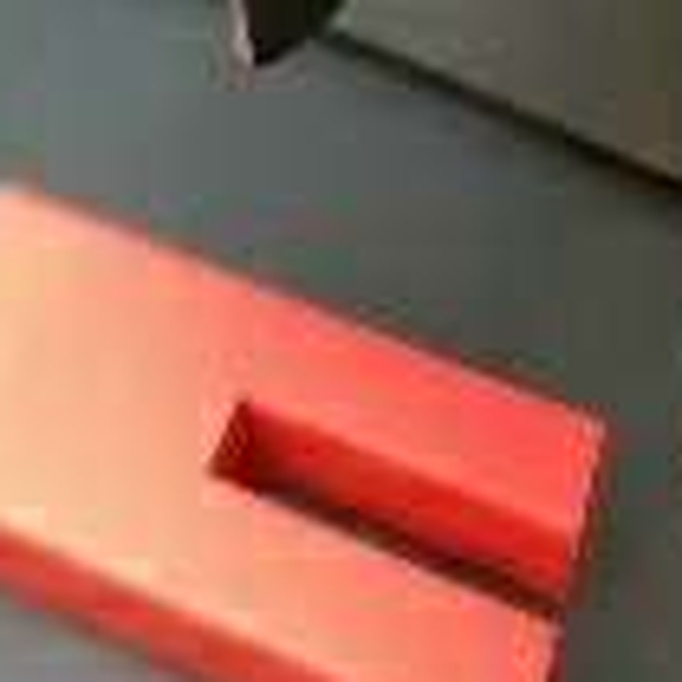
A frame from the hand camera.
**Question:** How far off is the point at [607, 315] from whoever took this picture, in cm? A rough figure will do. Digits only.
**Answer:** 26

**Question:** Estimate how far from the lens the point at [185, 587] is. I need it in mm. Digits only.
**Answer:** 198

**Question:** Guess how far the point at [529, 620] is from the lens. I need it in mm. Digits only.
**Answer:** 192

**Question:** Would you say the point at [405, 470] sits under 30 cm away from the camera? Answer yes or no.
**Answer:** yes

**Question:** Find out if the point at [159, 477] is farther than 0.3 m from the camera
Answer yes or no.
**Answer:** no

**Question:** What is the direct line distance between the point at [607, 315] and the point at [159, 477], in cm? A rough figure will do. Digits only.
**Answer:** 12

